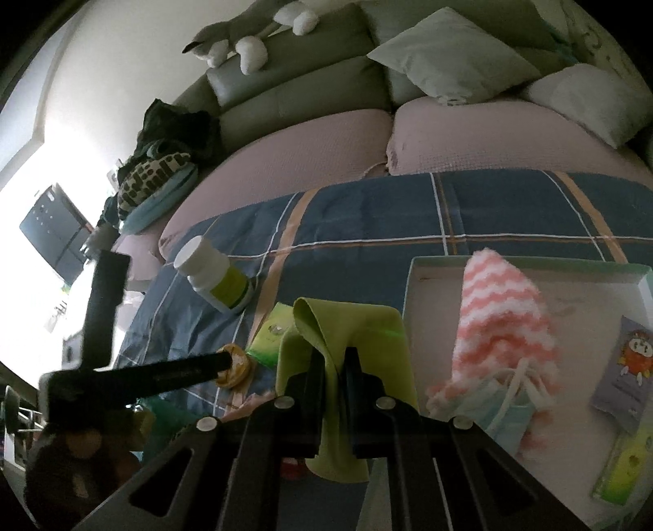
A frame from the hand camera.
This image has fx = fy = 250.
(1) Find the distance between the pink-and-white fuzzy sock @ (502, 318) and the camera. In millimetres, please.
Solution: It's roughly 130 mm from the lens.
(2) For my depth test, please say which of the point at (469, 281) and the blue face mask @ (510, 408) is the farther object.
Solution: The point at (469, 281) is more distant.
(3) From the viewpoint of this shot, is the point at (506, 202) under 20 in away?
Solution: yes
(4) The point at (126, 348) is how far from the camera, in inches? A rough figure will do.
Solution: The point at (126, 348) sits about 14 in away.
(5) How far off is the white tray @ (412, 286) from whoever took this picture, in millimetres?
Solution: It's about 207 mm away.
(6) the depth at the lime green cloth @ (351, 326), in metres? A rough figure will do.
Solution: I'd say 0.12 m.
